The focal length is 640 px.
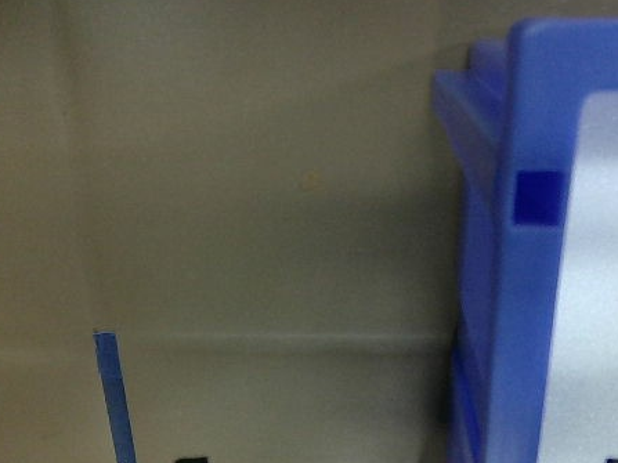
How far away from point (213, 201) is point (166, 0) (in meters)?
0.076

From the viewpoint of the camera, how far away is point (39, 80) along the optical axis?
0.252 meters

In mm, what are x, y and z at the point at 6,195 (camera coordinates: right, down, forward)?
(-124, -14, 269)

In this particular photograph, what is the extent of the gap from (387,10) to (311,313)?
126mm

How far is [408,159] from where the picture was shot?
0.824 ft

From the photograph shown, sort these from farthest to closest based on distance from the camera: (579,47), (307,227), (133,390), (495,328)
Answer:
1. (133,390)
2. (307,227)
3. (495,328)
4. (579,47)

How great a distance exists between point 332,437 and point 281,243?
10.0cm

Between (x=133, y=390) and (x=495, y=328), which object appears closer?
(x=495, y=328)

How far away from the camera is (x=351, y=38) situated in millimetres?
238

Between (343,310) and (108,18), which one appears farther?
(343,310)

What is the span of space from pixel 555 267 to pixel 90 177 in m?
0.199

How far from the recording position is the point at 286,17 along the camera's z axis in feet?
0.781

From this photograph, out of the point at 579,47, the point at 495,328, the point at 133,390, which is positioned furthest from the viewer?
the point at 133,390

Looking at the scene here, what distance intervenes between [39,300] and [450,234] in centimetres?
18.0

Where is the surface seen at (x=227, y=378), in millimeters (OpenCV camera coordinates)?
(-37, 67, 291)

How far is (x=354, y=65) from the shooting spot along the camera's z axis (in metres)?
0.241

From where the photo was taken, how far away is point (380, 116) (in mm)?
247

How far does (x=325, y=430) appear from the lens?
297mm

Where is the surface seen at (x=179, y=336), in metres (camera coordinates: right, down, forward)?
(-0.058, 0.047, 0.286)

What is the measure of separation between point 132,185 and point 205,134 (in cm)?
3.8

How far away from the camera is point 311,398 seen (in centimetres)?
29.1

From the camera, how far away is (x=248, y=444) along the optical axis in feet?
0.994

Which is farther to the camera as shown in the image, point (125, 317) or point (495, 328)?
point (125, 317)
